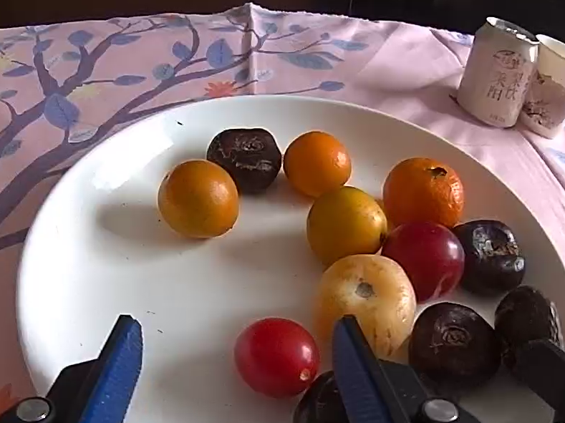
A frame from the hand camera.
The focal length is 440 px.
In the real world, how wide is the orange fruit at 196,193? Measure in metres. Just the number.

0.037

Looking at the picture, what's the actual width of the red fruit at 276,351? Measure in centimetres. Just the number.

3.0

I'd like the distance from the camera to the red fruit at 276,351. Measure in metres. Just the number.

0.147

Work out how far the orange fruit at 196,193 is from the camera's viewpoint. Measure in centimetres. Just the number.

19.7

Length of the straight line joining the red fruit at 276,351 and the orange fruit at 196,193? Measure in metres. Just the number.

0.082

